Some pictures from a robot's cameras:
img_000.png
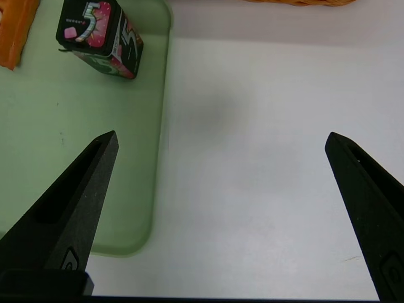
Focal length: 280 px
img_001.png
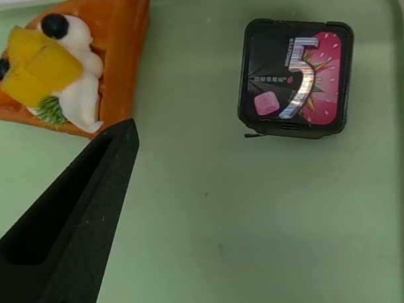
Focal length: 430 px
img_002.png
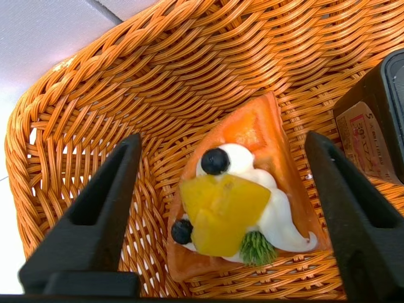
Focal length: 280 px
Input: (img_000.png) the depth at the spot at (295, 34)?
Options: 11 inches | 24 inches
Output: 11 inches
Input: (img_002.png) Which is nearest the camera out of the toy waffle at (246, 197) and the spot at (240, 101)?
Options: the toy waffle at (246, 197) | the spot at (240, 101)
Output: the toy waffle at (246, 197)
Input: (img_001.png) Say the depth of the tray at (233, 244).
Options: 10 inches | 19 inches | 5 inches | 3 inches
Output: 10 inches
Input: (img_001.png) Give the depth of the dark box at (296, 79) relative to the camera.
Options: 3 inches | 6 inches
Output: 6 inches
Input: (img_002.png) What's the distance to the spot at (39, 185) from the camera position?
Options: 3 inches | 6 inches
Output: 6 inches
